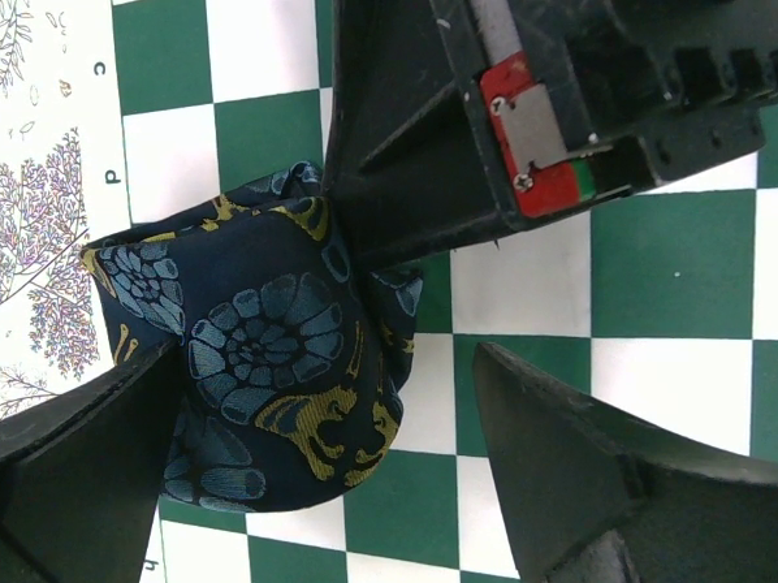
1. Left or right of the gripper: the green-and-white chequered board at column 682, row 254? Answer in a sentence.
To reach the green-and-white chequered board at column 682, row 254, the hand has to go right.
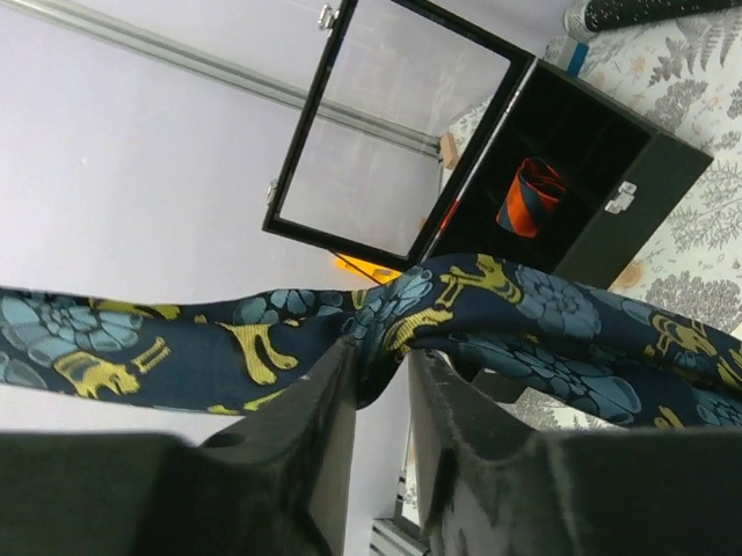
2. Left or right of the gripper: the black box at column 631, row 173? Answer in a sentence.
To reach the black box at column 631, row 173, the hand has to go right.
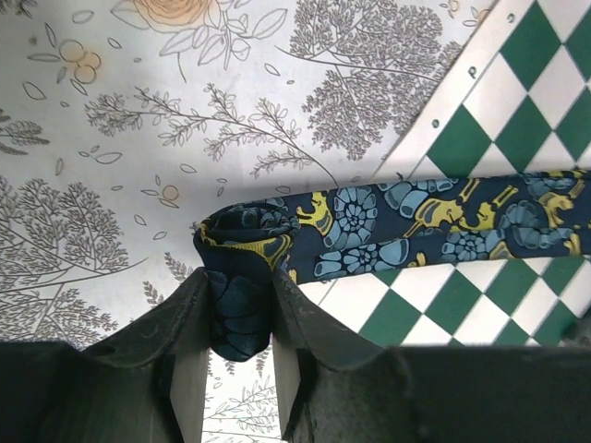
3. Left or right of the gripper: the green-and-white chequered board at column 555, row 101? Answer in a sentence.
To reach the green-and-white chequered board at column 555, row 101, the hand has to go right.
